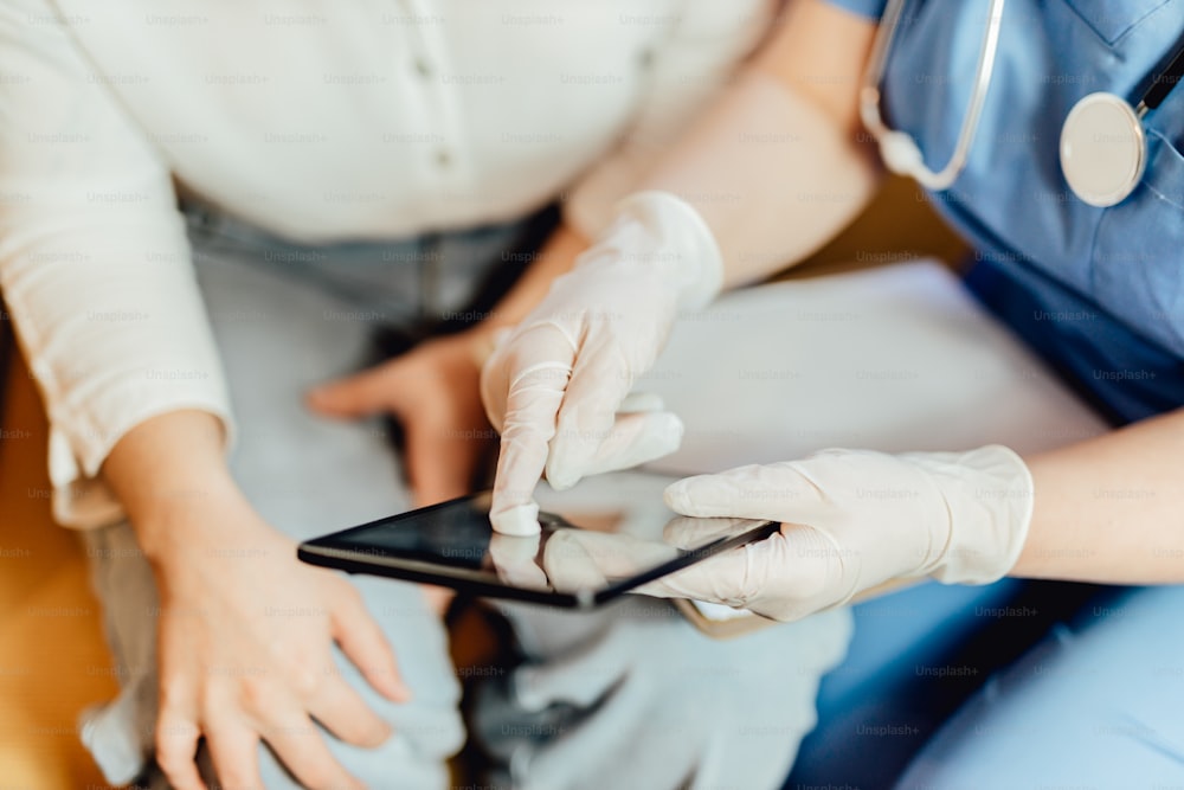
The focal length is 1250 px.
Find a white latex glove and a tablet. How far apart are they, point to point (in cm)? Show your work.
White latex glove: pixel (853, 527), depth: about 49.2 cm
Tablet: pixel (542, 559), depth: about 44.7 cm
Offset across the image: about 12.0 cm
Depth offset = 49.2 - 44.7 = 4.5 cm
Total distance = sqrt(offset across the image^2 + depth offset^2) = sqrt(12.0^2 + 4.5^2) = 12.8 cm
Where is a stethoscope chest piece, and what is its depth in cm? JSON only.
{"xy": [1102, 149], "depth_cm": 51.3}
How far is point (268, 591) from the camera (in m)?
0.55
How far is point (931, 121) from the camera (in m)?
0.59
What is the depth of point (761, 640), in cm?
56.1
